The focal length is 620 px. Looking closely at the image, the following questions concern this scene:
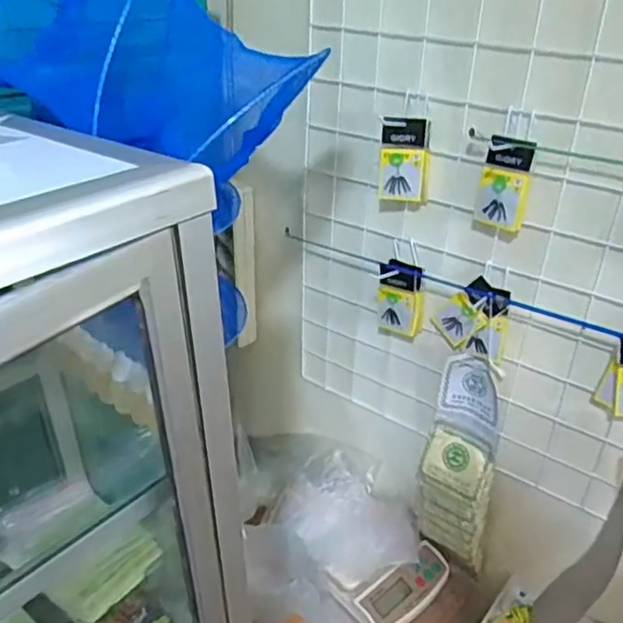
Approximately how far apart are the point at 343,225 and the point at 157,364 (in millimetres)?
475

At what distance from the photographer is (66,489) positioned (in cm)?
70.7

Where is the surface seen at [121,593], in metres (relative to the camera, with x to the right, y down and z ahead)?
(-0.185, 0.275, 0.606)

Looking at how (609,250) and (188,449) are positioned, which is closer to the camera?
(188,449)

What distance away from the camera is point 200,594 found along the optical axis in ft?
1.683

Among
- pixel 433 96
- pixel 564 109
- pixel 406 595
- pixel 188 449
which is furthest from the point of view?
pixel 406 595

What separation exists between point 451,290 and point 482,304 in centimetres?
4.2

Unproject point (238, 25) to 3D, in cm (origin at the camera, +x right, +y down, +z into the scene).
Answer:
(-9.3, -36.2, 78.5)

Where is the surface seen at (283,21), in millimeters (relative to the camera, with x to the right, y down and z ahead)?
(-33, -350, 751)

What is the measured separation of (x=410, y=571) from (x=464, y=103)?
0.620m

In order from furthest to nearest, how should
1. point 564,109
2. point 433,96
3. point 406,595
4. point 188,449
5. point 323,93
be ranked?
1. point 406,595
2. point 323,93
3. point 433,96
4. point 564,109
5. point 188,449

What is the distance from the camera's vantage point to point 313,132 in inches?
31.49

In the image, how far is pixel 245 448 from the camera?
0.932 m

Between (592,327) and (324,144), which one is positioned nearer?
(592,327)

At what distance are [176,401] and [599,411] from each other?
0.521 metres

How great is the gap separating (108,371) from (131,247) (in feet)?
0.682

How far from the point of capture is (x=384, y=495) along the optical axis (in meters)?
0.999

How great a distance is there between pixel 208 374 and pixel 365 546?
0.564 metres

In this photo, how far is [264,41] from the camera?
2.546 feet

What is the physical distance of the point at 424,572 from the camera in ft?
2.908

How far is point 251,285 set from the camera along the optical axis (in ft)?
3.133

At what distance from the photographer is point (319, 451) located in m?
1.003

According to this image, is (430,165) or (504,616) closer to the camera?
(430,165)
